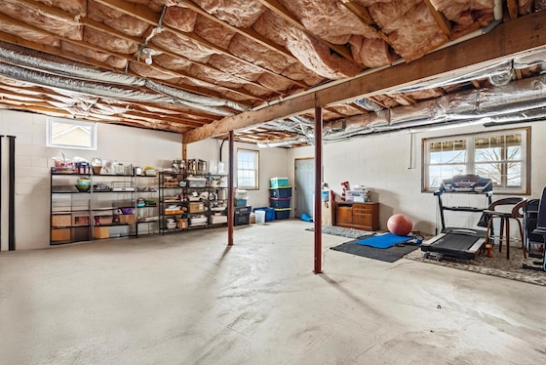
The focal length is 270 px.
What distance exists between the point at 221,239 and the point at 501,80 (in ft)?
17.2

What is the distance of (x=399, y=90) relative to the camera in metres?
3.37

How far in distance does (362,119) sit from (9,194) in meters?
6.90

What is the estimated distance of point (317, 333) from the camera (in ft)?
7.36

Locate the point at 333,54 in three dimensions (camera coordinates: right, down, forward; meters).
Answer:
(0.64, -1.36, 2.90)

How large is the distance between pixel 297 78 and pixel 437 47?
152 centimetres

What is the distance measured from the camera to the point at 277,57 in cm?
306

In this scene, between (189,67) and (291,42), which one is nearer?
(291,42)

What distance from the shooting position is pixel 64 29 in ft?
7.87

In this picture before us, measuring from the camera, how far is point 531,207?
443cm

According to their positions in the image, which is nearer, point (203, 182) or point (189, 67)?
point (189, 67)

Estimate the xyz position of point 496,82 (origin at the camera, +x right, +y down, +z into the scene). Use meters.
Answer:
(2.91, -1.31, 3.66)

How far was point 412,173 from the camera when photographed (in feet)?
22.9

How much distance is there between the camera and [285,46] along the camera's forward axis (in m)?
2.79

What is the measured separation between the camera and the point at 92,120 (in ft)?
18.7

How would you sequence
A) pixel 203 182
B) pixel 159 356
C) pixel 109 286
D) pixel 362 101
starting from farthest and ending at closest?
pixel 203 182 → pixel 362 101 → pixel 109 286 → pixel 159 356

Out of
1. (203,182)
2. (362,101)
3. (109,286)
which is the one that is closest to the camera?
(109,286)

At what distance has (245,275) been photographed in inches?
141

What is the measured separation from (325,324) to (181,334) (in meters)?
1.21

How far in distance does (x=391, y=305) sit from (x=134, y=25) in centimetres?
361

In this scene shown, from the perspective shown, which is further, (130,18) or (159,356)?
(130,18)

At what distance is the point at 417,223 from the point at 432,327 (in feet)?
16.5

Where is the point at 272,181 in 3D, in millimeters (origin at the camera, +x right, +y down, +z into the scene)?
(-34, -49, 9341)
